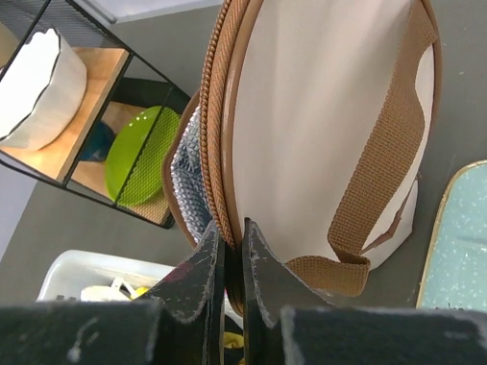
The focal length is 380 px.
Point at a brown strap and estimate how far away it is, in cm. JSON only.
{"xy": [391, 150], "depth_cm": 17.5}
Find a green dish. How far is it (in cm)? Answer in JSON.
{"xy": [143, 184], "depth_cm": 46.7}
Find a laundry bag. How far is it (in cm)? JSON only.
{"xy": [305, 126], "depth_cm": 14.6}
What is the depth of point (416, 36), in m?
0.179
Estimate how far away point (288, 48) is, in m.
0.131
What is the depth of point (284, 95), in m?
0.135
